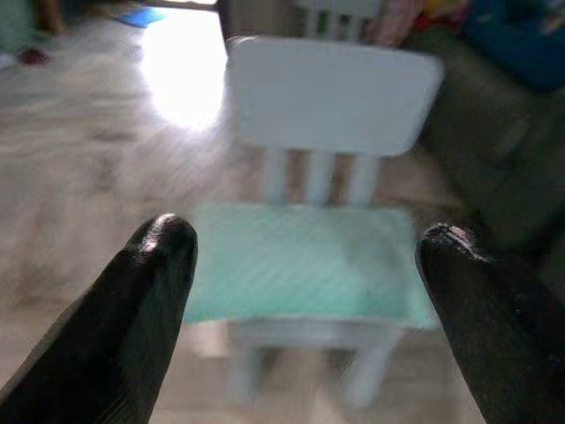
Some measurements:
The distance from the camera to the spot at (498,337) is 6.9 centimeters.
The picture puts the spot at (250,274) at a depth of 58.4 centimeters.
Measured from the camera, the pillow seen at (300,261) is 59.9 centimeters away.
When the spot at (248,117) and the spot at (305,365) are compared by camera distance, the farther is the spot at (305,365).
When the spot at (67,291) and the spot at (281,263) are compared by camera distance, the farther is the spot at (67,291).
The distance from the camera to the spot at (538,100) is 92.7 centimeters.
